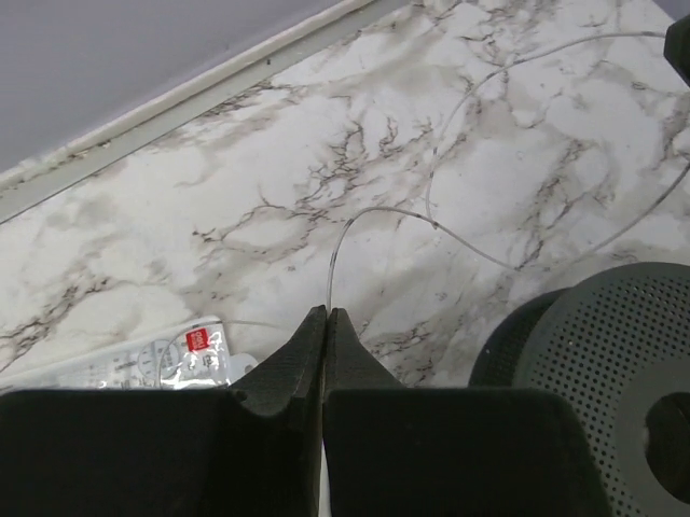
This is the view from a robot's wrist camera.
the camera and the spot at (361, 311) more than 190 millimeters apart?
yes
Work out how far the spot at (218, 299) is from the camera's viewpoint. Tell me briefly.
Looks like 282 millimeters.
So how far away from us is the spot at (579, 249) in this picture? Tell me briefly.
About 315 millimeters.
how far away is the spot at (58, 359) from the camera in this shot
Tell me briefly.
262 millimeters.
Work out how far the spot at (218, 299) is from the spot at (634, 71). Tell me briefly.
Close to 399 millimeters.
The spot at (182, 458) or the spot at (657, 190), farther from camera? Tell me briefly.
The spot at (657, 190) is further.
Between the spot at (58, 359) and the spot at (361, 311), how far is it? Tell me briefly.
Around 194 millimeters, point to point.
